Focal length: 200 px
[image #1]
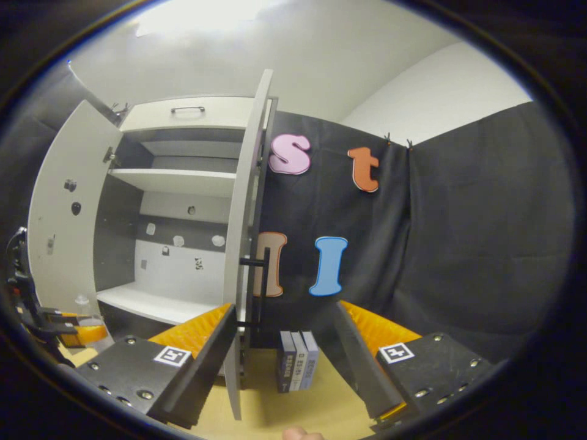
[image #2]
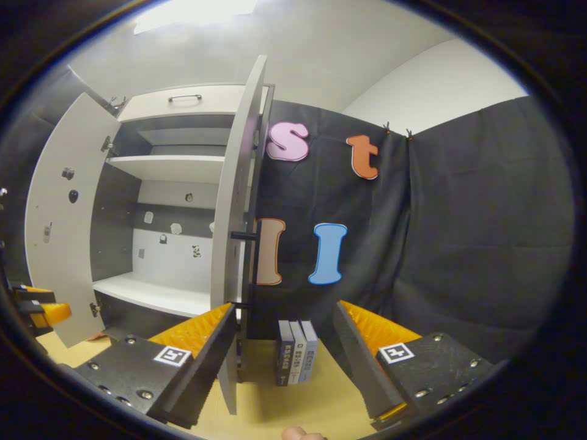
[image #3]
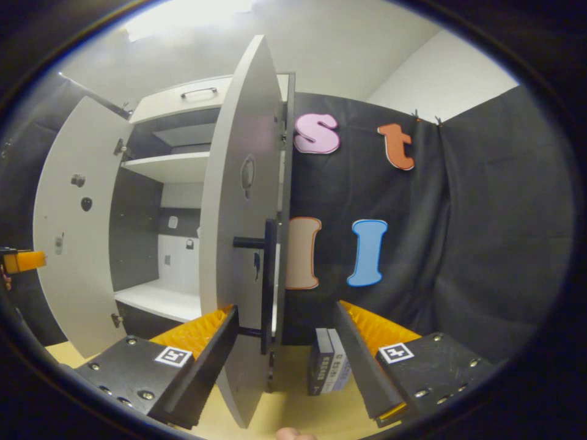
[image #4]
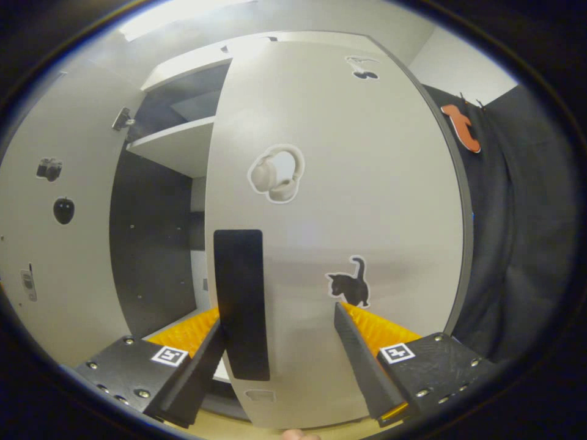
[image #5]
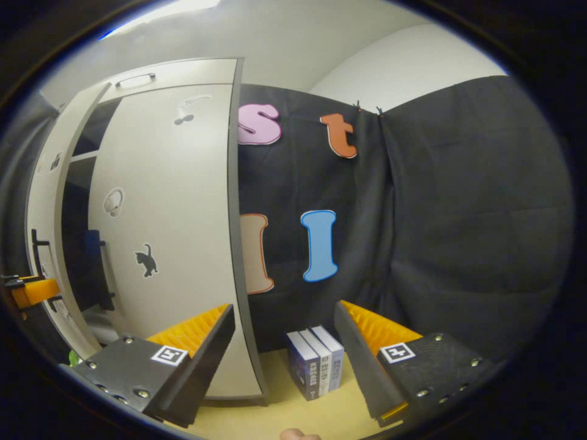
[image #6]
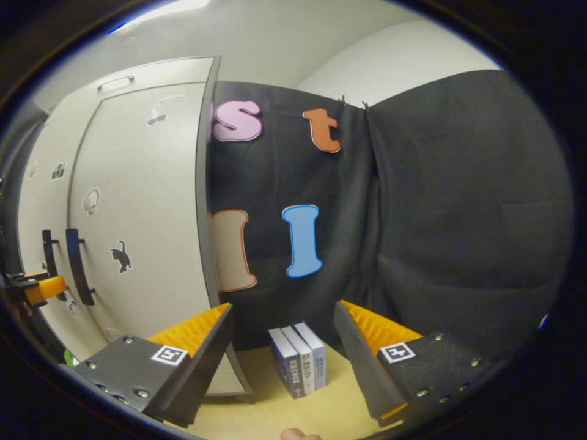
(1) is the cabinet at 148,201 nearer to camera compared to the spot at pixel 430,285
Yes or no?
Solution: Yes.
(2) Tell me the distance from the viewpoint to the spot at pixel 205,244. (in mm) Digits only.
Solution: 258
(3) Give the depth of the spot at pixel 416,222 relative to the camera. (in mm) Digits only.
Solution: 691
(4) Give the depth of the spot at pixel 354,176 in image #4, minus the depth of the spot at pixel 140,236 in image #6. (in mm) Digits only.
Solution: -70
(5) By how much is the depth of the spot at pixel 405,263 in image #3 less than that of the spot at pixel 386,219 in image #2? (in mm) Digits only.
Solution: 140
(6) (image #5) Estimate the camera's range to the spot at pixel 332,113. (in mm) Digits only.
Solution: 793
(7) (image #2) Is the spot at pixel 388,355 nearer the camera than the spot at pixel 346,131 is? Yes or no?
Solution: Yes.
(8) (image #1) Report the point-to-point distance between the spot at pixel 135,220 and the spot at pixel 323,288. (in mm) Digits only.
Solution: 827
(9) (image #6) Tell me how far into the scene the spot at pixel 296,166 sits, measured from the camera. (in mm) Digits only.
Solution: 705
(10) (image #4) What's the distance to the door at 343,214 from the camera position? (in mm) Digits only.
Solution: 141
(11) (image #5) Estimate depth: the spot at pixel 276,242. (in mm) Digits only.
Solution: 661
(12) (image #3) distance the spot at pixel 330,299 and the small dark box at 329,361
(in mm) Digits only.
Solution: 334
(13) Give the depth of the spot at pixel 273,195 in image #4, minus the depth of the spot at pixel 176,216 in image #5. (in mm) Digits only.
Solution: -91
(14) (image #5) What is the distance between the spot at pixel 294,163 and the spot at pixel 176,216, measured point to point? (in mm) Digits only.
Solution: 535
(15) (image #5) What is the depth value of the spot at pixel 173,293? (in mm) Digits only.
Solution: 221
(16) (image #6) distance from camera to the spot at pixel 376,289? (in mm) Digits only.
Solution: 831
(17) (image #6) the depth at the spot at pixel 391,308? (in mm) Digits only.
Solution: 760
